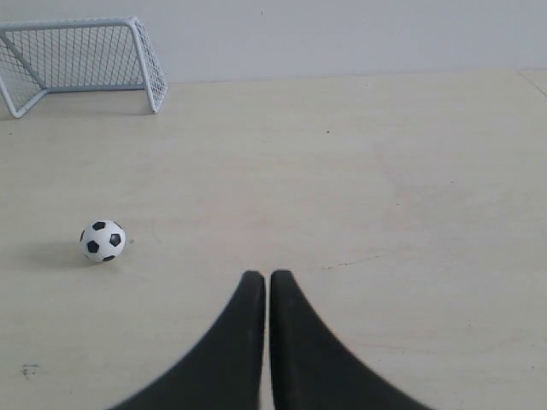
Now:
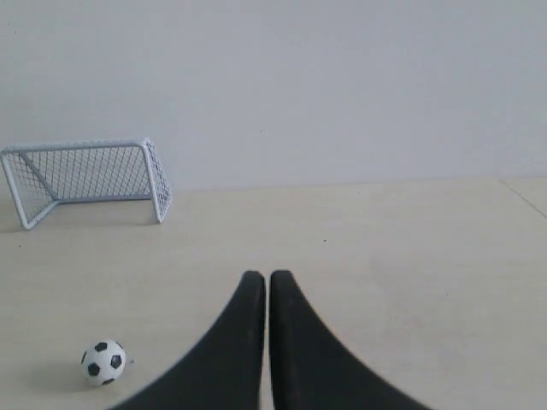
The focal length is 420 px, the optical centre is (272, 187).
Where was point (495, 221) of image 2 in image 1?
[508, 113]
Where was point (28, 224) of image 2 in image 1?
[17, 112]
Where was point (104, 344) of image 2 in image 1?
[102, 224]
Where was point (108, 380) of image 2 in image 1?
[109, 257]
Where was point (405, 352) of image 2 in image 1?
[406, 235]
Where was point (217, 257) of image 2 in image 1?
[216, 147]
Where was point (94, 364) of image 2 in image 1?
[93, 241]
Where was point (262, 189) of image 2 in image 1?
[263, 80]
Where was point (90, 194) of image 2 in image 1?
[79, 83]
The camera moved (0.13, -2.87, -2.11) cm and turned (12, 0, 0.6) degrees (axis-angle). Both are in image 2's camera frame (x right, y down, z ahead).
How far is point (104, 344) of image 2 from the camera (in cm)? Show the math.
Match in image 1: (102, 224)
Lens distortion: small
Corrected for the turn = (102, 224) rotated by (-12, 0, -0.6) degrees = (96, 318)
Shift in y = 318 - 344 = -26 px
Pixels from centre = 318 - 187 = 131 px
Depth = (focal length * move down - pixels from centre * move ahead) / shift = (420 * (-2.87) - 131 * (-2.11)) / (-26) = (-1205.4 - (-276.41)) / (-26) = -928.99 / (-26) = 35.7 cm
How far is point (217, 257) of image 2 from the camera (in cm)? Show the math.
Match in image 1: (216, 147)
Lens distortion: small
Corrected for the turn = (216, 147) rotated by (-12, 0, -0.6) degrees = (216, 236)
Shift in y = 236 - 257 = -21 px
Pixels from centre = 236 - 187 = 49 px
Depth = (focal length * move down - pixels from centre * move ahead) / shift = (420 * (-2.87) - 49 * (-2.11)) / (-21) = (-1205.4 - (-103.39)) / (-21) = -1102.01 / (-21) = 52.5 cm
